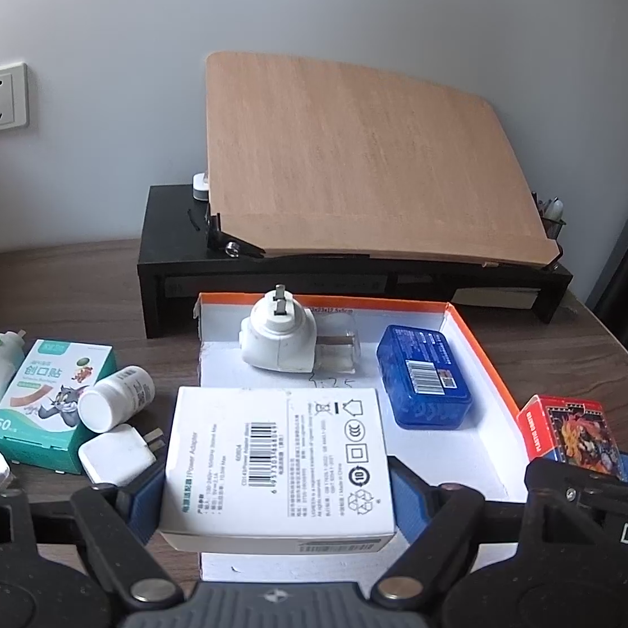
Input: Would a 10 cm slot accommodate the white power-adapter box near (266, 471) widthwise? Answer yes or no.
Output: Yes.
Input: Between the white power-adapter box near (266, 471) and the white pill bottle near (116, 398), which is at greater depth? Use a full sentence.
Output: Of the pair the white power-adapter box near (266, 471) and the white pill bottle near (116, 398), the one farther out is the white pill bottle.
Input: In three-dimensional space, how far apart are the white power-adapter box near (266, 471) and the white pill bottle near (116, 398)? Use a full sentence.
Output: The white power-adapter box near (266, 471) and the white pill bottle near (116, 398) sit about 0.155 m from each other.
